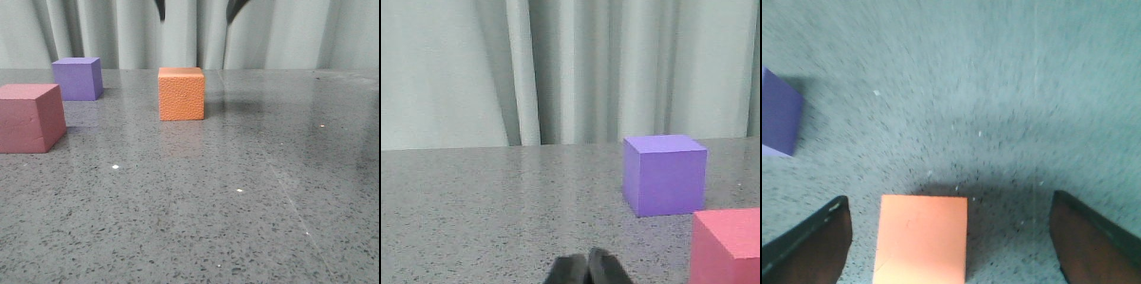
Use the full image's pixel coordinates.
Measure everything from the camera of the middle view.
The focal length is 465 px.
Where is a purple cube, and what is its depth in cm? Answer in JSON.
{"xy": [665, 175], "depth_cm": 40.4}
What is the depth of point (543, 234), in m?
0.384
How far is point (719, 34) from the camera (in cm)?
64.7
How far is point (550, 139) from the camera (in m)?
0.680
